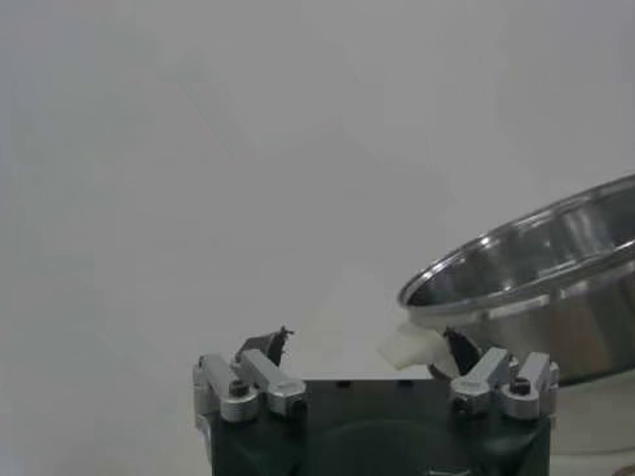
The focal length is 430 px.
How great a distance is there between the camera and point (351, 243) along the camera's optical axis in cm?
71.0

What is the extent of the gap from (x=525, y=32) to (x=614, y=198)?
455mm

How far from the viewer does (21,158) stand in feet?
2.162

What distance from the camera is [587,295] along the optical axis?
10.29 inches

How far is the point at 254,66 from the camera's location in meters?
0.695

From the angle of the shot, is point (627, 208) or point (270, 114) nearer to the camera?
point (627, 208)

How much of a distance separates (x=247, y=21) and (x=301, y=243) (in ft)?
1.212

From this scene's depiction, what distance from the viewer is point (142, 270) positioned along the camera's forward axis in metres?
0.683

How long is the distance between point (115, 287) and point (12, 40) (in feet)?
1.287

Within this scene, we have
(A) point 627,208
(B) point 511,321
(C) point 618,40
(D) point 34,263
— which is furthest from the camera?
(C) point 618,40

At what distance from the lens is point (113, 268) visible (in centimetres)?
67.8

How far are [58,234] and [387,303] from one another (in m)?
0.526

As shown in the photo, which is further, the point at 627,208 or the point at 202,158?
the point at 202,158

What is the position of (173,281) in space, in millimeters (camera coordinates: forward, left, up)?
(688, 226, -69)

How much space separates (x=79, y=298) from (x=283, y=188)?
358 millimetres

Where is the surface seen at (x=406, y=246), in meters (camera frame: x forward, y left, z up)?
(0.717, -0.153, -0.014)

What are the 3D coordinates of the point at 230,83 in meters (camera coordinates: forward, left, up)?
(0.691, 0.138, 0.247)

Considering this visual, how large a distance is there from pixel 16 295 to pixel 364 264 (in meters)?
0.536

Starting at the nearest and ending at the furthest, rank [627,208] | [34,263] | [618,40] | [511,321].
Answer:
[511,321] < [627,208] < [34,263] < [618,40]

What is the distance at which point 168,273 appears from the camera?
0.687 meters

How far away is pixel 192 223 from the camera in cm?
68.8

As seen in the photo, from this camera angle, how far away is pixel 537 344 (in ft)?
0.924

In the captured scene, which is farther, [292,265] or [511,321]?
[292,265]
